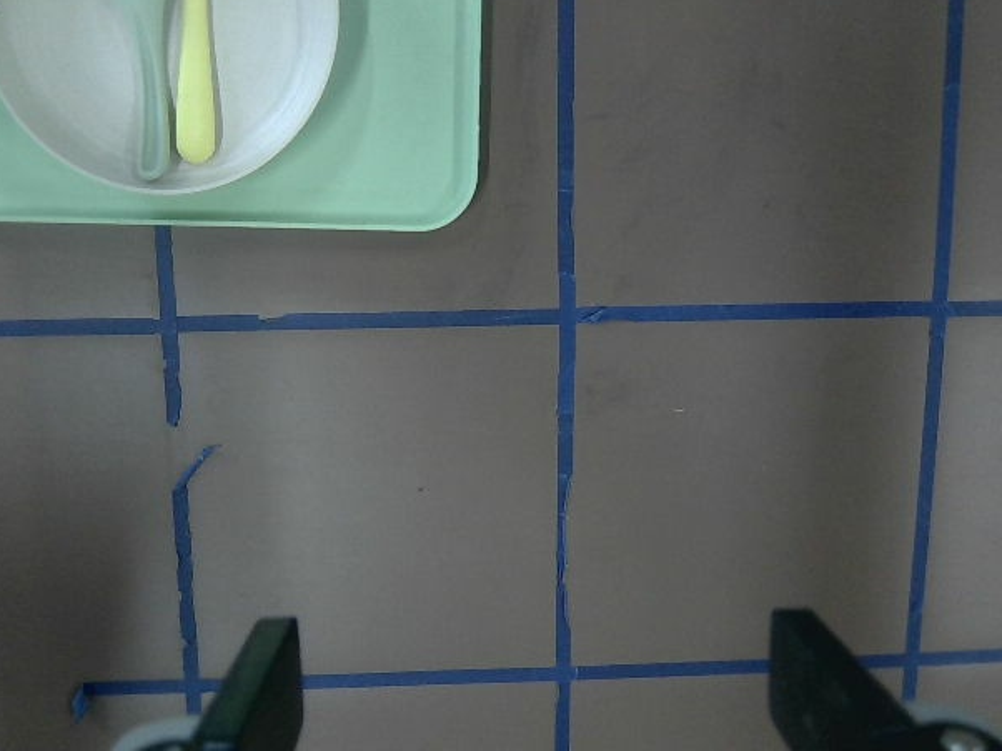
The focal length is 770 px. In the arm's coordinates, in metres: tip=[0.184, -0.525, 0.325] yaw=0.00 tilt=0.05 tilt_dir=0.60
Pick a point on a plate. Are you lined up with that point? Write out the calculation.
Plate: at (57, 42)
Going straight down, the gripper lands at: (474, 406)
Offset right in the image: about -0.236 m
Offset up in the image: about 0.222 m
Image right, in the arm's axes = (cos(yaw), sin(yaw)) = (cos(0.00), sin(0.00)) = (1.000, 0.000)
Image up, in the arm's axes = (-sin(yaw), cos(yaw)) = (0.000, 1.000)
Move = offset right * image right + offset up * image up = -0.236 * (1.000, 0.000) + 0.222 * (0.000, 1.000) = (-0.236, 0.222) m
Goal = tip + move = (0.184, -0.525) + (-0.236, 0.222) = (-0.052, -0.303) m
Length of the move = sqrt((-0.236)^2 + 0.222^2) = 0.324 m
Lined up (within 0.02 m)? 0.324 >= 0.02, so no
